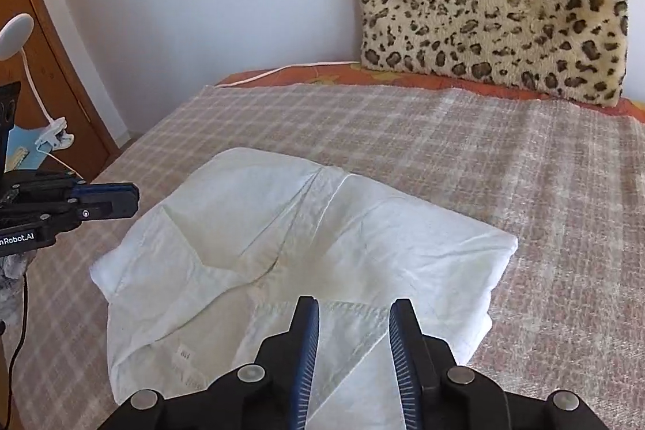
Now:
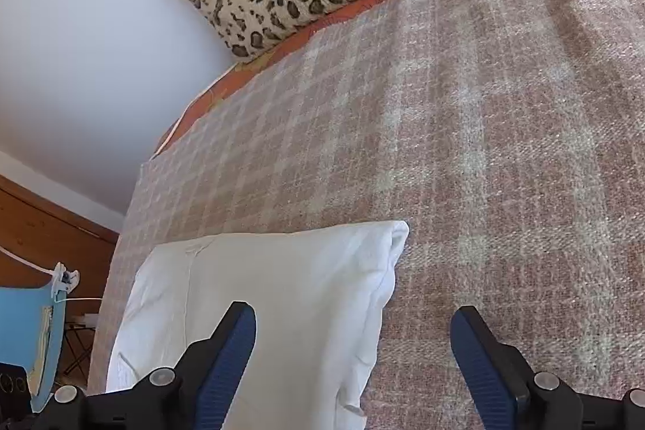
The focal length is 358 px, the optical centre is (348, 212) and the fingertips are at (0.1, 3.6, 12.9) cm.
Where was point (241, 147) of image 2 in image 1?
[361, 131]
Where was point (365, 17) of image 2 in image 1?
[497, 102]
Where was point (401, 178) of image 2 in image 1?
[512, 216]
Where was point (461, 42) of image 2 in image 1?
[565, 160]
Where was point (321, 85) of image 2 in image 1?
[453, 128]
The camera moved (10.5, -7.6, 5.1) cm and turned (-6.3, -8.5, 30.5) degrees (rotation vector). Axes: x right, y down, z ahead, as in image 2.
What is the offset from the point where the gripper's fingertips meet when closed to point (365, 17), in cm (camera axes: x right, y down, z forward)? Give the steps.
In image 1: (497, 102)
Lens distortion: too large to triangulate
Depth ≈ 26.7 cm
Right of the camera ≈ 1.4 cm
Down from the camera ≈ -16.3 cm
Offset = (right, down, depth) − fingertips = (1.4, -16.3, 26.7) − (0.1, 3.6, 12.9) = (1.3, -19.9, 13.8) cm
Would the fingertips close on that exact spot? no
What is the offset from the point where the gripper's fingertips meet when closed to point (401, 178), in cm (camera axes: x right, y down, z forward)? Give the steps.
In image 1: (512, 216)
Lens distortion: too large to triangulate
Depth ≈ 16.8 cm
Right of the camera = (x − centre x) × depth ÷ focal length = (401 − 348) × 16.8 ÷ 358 = 2.5 cm
Down from the camera = (y − centre y) × depth ÷ focal length = (178 − 212) × 16.8 ÷ 358 = -1.6 cm
Offset = (right, down, depth) − fingertips = (2.5, -1.6, 16.8) − (0.1, 3.6, 12.9) = (2.4, -5.2, 3.9) cm
Would the fingertips close on that exact spot? no
